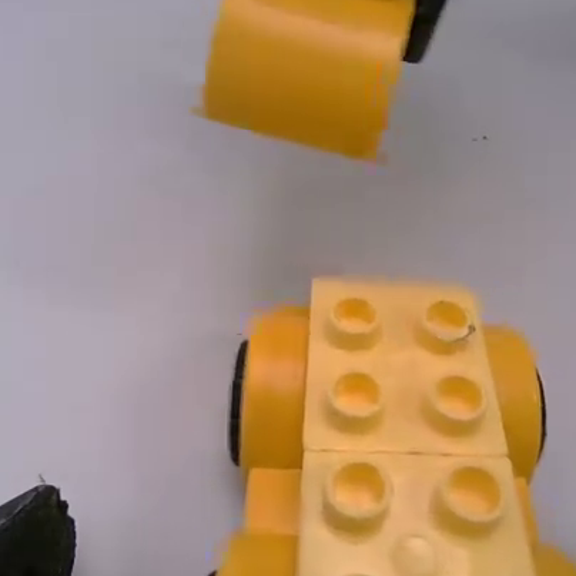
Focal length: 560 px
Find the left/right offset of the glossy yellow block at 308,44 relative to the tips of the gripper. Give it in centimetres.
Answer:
left: 0.4 cm
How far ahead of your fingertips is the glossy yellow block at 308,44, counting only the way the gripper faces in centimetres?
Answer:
3.6 cm
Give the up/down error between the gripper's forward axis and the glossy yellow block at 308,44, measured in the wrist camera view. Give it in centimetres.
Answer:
up: 7.3 cm
